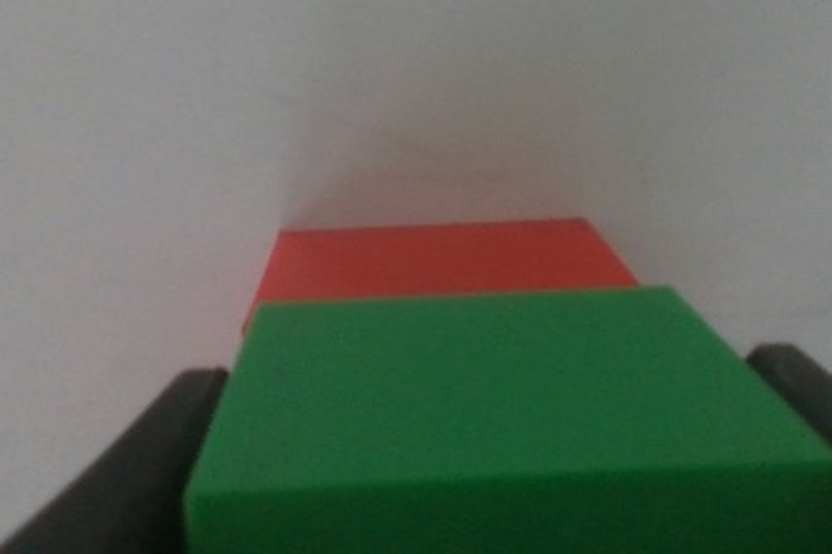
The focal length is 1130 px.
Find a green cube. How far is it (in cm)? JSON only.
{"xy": [490, 452], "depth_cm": 8.9}
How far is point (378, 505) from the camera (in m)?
0.08
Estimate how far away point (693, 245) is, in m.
0.18
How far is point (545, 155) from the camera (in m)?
0.18
